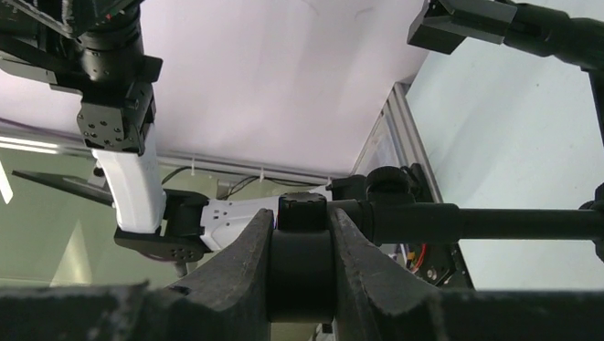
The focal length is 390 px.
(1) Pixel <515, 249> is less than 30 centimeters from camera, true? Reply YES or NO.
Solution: NO
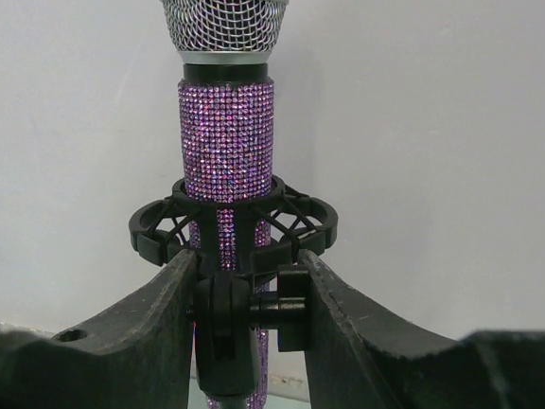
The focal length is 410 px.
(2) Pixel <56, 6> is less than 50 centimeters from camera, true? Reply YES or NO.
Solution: YES
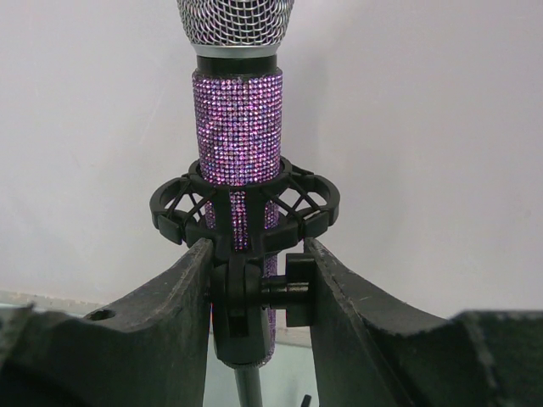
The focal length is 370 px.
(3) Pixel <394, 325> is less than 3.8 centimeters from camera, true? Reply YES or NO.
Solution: NO
